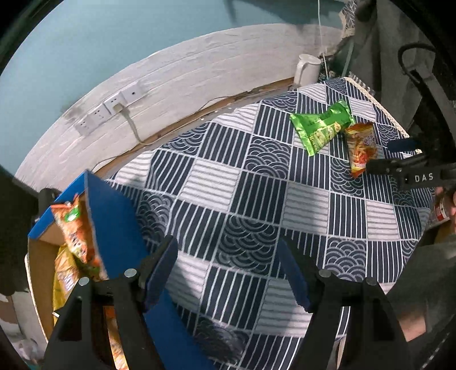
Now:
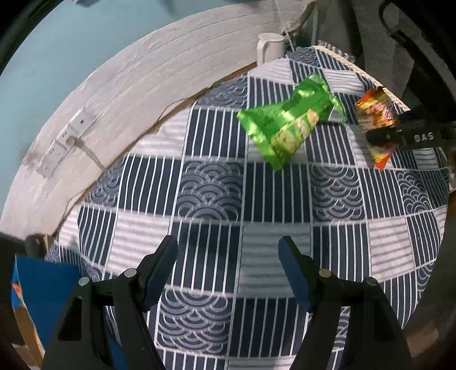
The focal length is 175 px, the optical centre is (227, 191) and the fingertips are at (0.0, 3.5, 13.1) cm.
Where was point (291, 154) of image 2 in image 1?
[321, 147]
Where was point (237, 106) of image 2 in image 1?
[289, 110]
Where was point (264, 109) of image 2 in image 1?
[308, 116]
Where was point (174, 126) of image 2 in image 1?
[247, 112]
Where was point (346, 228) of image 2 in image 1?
[351, 199]
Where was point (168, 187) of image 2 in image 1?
[240, 149]
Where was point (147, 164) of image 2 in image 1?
[225, 131]
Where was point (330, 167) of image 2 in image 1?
[343, 161]
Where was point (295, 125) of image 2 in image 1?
[326, 129]
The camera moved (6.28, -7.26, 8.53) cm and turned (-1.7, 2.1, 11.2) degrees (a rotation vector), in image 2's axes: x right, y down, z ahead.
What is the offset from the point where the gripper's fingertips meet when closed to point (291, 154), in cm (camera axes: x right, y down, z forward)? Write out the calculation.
Match in image 1: (321, 147)
Lens distortion: too large to triangulate
Depth: about 18.2 cm
Right of the camera: about 7.2 cm
Down from the camera: about -4.1 cm
From the fingertips = (right, down, depth) - fingertips = (7.2, -4.1, 18.2) - (0.0, 3.5, 13.1) = (7.2, -7.6, 5.1) cm
If I closed now, would that point be between the fingertips? no
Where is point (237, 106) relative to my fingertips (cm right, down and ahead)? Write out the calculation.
Match in image 1: (289, 110)
Lens distortion: too large to triangulate
Depth: about 21.2 cm
Right of the camera: about 1.4 cm
Down from the camera: about -11.4 cm
From the fingertips = (right, down, depth) - fingertips = (1.4, -11.4, 21.2) - (0.0, 3.5, 13.1) = (1.4, -14.9, 8.1) cm
If I closed now, would that point be between the fingertips? no
